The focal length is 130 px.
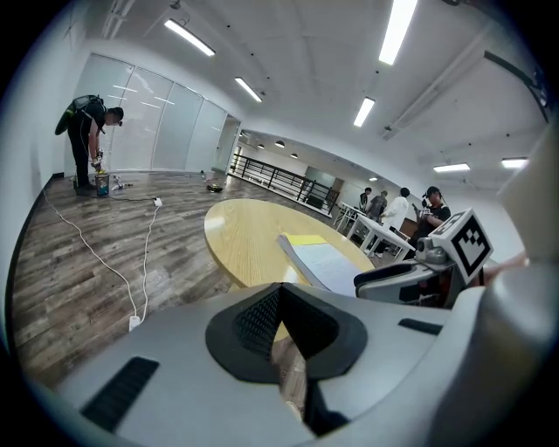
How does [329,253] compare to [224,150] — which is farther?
[224,150]

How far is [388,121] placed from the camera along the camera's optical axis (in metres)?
2.622

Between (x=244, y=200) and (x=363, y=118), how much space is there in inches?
140.56

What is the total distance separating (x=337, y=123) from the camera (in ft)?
12.330

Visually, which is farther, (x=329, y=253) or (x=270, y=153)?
(x=270, y=153)

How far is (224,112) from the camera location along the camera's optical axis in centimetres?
361.9

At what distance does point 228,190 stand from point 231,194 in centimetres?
26.8

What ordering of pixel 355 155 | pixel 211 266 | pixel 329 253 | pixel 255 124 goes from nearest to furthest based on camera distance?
pixel 329 253 → pixel 211 266 → pixel 355 155 → pixel 255 124

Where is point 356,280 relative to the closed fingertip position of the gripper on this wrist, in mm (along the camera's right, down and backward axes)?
(119, 46, -81)

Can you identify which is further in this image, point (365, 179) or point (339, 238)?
point (365, 179)

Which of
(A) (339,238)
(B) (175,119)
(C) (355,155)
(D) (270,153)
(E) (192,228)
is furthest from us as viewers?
(D) (270,153)

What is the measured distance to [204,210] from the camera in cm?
181.7

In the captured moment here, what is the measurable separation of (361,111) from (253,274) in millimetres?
3593

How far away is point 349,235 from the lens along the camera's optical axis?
214.6 cm

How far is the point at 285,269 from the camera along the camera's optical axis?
248 mm

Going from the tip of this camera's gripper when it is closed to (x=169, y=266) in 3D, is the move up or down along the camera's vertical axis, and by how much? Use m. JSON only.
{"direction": "down", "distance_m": 0.302}

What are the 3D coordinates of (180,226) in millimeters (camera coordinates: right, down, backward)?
(-1127, 63, -1282)

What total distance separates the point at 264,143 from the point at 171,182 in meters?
4.639

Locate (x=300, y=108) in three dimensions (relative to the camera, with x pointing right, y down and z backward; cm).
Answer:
(75.2, -412.7, -394.7)

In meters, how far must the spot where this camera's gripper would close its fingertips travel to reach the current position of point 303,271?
0.157

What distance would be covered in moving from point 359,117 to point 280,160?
12.563 ft

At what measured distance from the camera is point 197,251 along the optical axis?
1.092 m

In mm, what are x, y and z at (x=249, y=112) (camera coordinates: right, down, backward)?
(-1304, -4594, -4554)

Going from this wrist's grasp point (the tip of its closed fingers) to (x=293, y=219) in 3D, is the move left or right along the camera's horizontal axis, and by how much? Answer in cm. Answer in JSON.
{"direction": "right", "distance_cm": 5.0}

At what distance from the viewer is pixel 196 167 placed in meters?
3.875

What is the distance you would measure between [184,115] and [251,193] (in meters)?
2.968

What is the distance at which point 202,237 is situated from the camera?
50.46 inches
